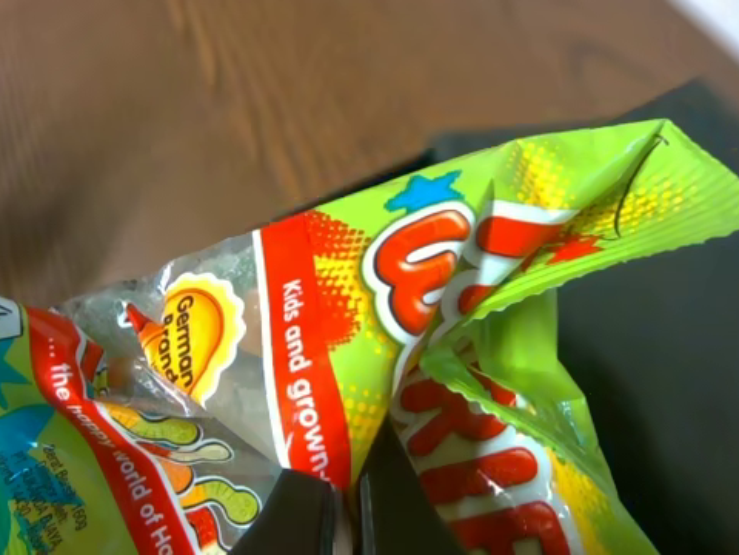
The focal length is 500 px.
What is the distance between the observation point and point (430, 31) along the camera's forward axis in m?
0.366

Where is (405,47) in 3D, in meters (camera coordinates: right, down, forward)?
(0.026, -0.166, 0.360)

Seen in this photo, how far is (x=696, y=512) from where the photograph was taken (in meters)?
0.255

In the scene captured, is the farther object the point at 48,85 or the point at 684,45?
the point at 684,45

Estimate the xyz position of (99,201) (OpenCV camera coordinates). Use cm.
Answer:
(-17.0, -4.8, 30.4)

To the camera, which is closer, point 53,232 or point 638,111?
point 53,232

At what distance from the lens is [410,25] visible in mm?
368

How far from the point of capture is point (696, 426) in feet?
0.886

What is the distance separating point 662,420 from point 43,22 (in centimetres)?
48.8

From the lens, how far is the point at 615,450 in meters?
0.264

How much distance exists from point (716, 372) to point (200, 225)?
30.4 cm

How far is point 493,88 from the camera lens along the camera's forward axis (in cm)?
34.9

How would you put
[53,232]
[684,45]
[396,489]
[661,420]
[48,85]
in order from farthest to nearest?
[684,45]
[48,85]
[53,232]
[661,420]
[396,489]

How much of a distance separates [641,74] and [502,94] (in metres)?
0.101

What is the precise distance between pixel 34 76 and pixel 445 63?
293 mm

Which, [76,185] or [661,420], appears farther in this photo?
[76,185]

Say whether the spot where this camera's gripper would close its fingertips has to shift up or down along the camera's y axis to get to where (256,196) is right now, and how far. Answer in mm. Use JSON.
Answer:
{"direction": "up", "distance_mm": 85}

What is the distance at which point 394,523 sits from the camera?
61 millimetres

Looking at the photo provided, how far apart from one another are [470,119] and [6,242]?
305mm

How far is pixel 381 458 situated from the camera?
0.260 ft

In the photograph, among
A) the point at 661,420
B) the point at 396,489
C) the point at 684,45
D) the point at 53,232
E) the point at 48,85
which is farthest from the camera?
the point at 684,45

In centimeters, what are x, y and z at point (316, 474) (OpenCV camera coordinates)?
(-0.8, 2.9, 7.2)

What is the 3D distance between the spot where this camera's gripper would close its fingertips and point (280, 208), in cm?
23.1

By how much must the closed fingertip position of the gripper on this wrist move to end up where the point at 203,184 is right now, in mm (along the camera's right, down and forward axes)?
(-99, -94, 216)

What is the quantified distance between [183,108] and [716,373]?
360 millimetres

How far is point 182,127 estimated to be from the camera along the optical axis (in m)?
0.327

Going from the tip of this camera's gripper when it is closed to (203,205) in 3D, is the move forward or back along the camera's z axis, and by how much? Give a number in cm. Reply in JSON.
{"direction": "forward", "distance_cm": 21.1}
